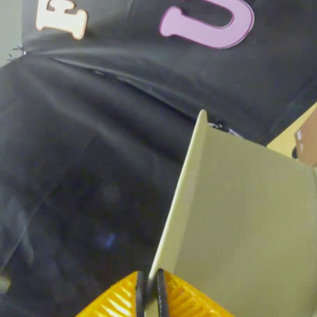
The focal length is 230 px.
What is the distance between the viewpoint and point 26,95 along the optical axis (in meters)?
0.804

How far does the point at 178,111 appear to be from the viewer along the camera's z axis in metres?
1.022

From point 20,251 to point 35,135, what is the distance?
444mm

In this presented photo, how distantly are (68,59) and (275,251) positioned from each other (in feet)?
3.893

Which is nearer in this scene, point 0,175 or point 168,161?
point 0,175

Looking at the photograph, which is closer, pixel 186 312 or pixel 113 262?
pixel 186 312

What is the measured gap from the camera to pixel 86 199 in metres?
0.630

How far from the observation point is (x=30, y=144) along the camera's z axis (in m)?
0.677

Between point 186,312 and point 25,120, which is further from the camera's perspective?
point 25,120

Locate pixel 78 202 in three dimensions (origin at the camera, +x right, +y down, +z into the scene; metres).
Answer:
(-0.230, 0.140, 0.617)

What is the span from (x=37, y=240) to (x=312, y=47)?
1.134 m

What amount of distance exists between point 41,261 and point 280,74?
41.81 inches

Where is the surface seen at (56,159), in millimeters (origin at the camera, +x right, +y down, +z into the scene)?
(-323, 0, 676)

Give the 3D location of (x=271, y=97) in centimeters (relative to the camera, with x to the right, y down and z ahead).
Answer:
(45.8, -29.8, 82.5)

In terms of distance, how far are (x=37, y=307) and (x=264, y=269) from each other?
0.549 meters

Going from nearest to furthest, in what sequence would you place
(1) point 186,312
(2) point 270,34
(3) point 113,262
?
(1) point 186,312
(3) point 113,262
(2) point 270,34

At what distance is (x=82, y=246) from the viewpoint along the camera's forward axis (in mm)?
537

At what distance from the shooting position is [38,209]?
55.7 cm

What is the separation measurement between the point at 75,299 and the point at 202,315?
52.8cm

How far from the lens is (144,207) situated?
0.682 metres

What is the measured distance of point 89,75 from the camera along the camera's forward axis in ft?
3.196

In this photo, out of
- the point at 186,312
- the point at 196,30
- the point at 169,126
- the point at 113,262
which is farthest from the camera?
the point at 169,126

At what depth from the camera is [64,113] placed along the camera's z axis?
31.79 inches
